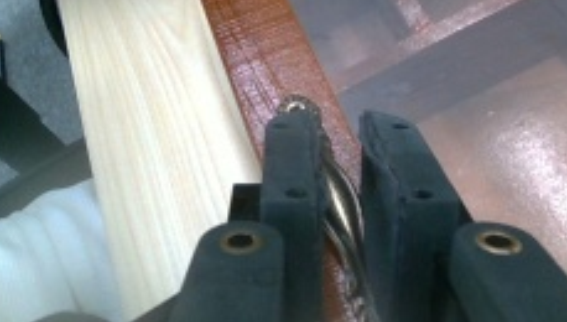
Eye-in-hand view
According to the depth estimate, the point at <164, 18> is 310 millimeters from the camera.
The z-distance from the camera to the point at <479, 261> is 71 millimeters.
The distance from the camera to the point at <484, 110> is 203 millimeters.
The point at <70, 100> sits 1526 millimeters from the camera.
